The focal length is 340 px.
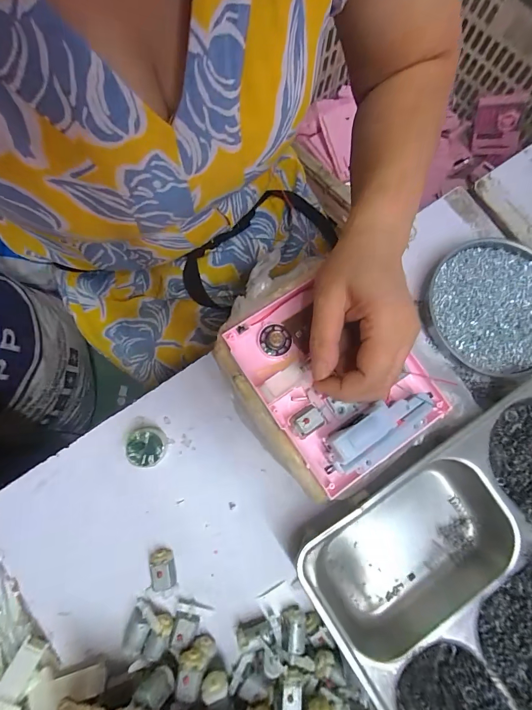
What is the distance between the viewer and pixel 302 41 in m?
0.212

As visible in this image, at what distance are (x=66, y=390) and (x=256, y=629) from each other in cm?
70.6

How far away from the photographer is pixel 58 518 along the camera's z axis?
0.303 m

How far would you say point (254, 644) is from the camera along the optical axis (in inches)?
10.70

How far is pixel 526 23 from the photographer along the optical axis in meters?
0.917

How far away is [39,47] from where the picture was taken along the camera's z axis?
150mm

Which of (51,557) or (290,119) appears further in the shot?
(51,557)

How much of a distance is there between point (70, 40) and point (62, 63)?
0.010 metres

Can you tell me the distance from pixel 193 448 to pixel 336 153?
0.789 m

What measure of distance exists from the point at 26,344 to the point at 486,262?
0.734 metres

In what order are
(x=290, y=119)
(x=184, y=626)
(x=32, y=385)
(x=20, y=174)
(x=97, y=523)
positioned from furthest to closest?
(x=32, y=385) > (x=97, y=523) > (x=184, y=626) > (x=290, y=119) > (x=20, y=174)

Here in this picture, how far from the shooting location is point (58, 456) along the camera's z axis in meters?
0.309

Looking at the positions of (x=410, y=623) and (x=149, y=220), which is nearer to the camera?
(x=149, y=220)

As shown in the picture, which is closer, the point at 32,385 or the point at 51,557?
the point at 51,557

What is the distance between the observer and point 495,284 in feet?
1.127

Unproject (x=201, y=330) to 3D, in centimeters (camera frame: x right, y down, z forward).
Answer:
(-7.5, -2.8, 39.6)

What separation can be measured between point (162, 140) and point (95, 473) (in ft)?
0.899

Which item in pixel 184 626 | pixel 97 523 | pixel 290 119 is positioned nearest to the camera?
pixel 290 119

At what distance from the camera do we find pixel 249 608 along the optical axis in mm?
294

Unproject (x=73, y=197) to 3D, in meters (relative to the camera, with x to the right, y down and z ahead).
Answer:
(-0.115, -0.094, 0.204)

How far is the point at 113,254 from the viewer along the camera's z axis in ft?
1.101

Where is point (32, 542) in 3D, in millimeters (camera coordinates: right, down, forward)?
(-203, 162, 297)

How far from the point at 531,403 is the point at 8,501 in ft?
1.531
